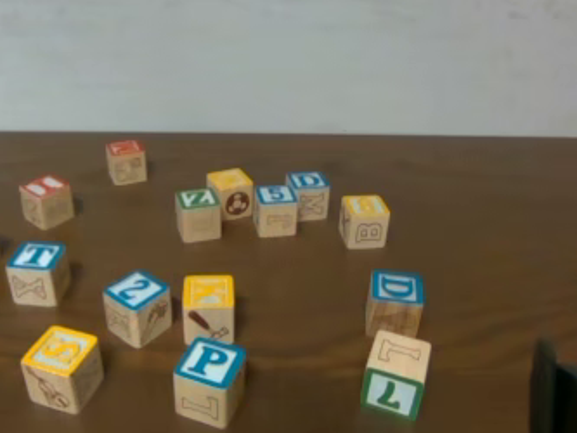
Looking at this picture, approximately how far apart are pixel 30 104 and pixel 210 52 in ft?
0.667

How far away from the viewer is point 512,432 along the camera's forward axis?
0.307m

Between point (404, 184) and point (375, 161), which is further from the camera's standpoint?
point (375, 161)

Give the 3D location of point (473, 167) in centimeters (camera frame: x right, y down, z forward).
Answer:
(18.7, -5.0, 58.8)

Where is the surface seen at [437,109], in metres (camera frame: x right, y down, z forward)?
(0.163, -0.118, 0.636)

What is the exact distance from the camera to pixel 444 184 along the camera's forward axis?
0.550 meters

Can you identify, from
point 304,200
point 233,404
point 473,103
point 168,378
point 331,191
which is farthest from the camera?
point 473,103

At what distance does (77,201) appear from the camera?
477mm

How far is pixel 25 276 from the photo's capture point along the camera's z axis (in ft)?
1.134

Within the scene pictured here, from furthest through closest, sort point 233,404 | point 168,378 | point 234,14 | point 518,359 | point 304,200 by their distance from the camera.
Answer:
point 234,14, point 304,200, point 518,359, point 168,378, point 233,404

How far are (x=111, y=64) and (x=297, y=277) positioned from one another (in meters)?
0.324

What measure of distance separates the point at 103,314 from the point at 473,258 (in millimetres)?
279

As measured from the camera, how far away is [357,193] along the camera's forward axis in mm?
525

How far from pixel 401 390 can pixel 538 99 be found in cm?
46.1

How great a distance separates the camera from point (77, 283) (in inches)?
15.13

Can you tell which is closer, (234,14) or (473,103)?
(234,14)

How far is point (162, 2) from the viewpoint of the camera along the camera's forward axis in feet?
1.799

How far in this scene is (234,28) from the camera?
568 mm

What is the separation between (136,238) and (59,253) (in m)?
0.084

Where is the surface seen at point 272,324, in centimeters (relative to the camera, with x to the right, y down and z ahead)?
(-1.1, 7.0, 36.3)

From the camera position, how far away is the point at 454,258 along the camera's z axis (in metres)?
0.444

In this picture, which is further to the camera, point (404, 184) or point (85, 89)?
point (85, 89)

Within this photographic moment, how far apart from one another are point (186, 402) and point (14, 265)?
0.148 metres
